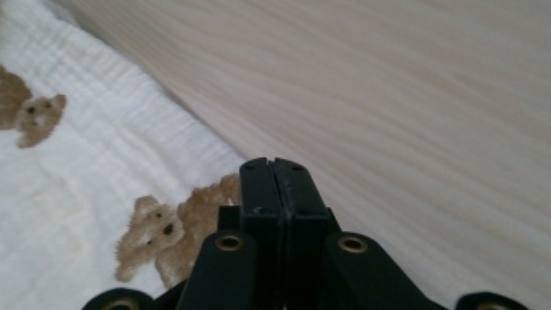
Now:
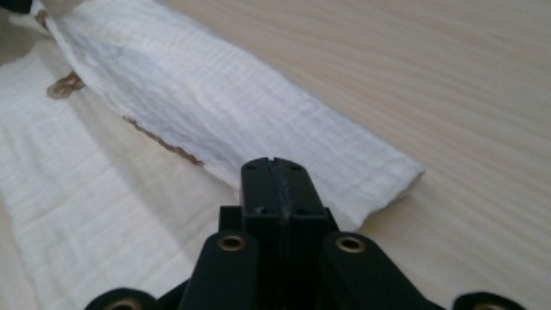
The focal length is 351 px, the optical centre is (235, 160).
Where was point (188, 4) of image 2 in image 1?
[125, 26]
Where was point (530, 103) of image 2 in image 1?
[491, 166]
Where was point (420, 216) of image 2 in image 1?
out of view
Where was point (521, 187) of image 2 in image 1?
[475, 278]
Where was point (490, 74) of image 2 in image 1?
[451, 127]
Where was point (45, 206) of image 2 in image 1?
out of view
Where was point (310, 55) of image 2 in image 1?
[256, 98]
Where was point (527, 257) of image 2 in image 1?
out of view
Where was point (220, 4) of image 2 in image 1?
[160, 27]
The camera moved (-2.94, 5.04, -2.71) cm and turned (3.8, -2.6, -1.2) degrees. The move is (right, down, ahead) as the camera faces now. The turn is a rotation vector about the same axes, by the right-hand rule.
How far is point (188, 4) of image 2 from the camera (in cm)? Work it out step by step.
Match in image 1: (125, 26)
Lens distortion: small
Corrected for the turn = (125, 26) rotated by (-3.8, 2.6, 1.2) degrees = (147, 52)
Parallax in y = 52 - 4 = 48 px
Pixels from centre = 52 - 160 = -108 px
Depth = (focal length * move down - pixels from centre * move ahead) / parallax = (351 * 5.04 - (-108) * (-2.71)) / 48 = (1769.04 - 292.68) / 48 = 1476.36 / 48 = 30.8 cm
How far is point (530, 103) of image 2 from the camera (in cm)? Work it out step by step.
Match in image 1: (491, 166)
Lens distortion: small
Corrected for the turn = (491, 166) rotated by (-3.8, 2.6, 1.2) degrees = (517, 196)
Parallax in y = 196 - 103 = 93 px
Pixels from centre = 196 - 160 = 36 px
Depth = (focal length * move down - pixels from centre * move ahead) / parallax = (351 * 5.04 - 36 * (-2.71)) / 93 = (1769.04 - (-97.56)) / 93 = 1866.6 / 93 = 20.1 cm
